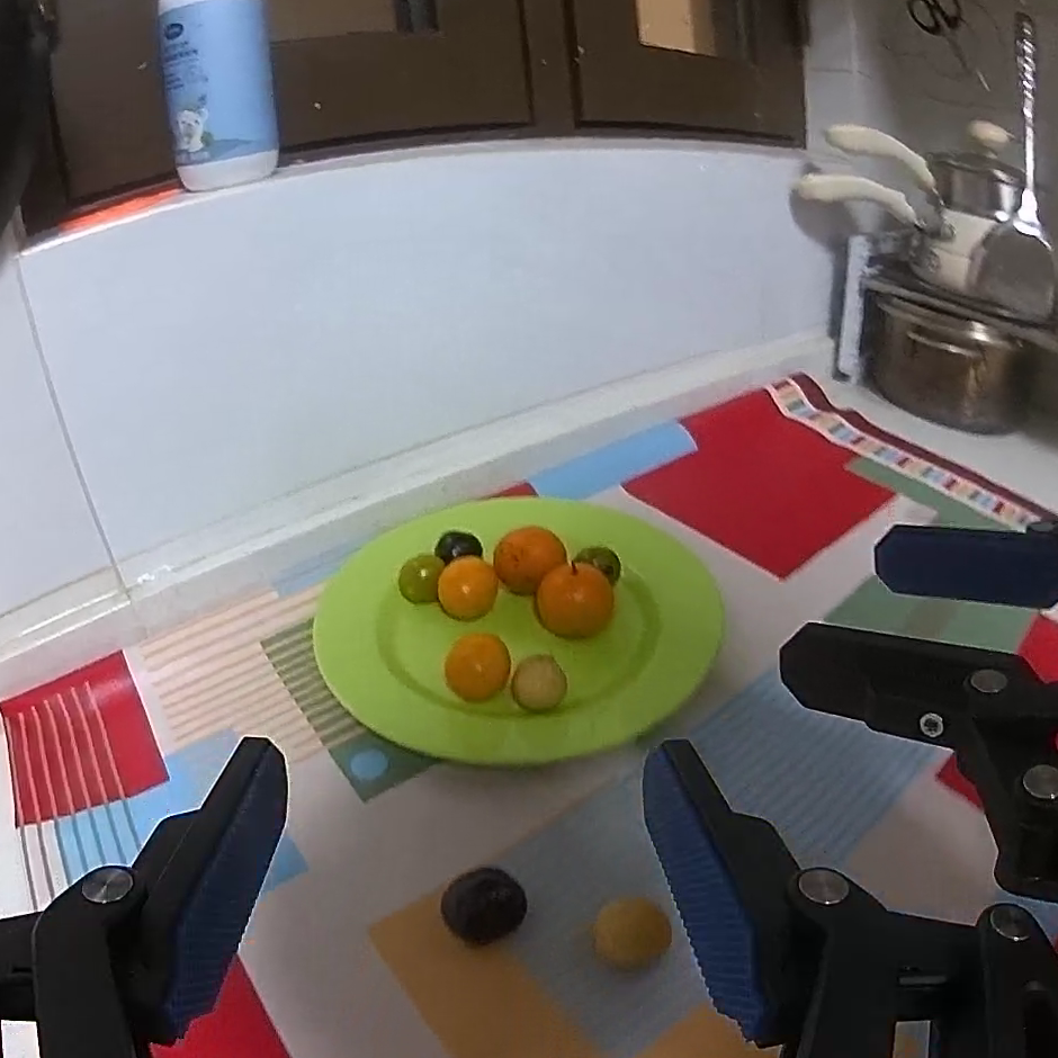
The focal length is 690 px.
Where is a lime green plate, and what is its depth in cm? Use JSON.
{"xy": [653, 689], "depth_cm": 31.7}
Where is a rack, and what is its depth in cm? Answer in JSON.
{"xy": [852, 310], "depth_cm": 60.6}
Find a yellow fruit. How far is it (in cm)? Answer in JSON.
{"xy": [630, 933], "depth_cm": 21.2}
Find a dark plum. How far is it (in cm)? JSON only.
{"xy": [481, 905], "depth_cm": 22.6}
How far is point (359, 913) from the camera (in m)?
0.249
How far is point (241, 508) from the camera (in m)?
0.397
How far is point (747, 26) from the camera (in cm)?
49.5
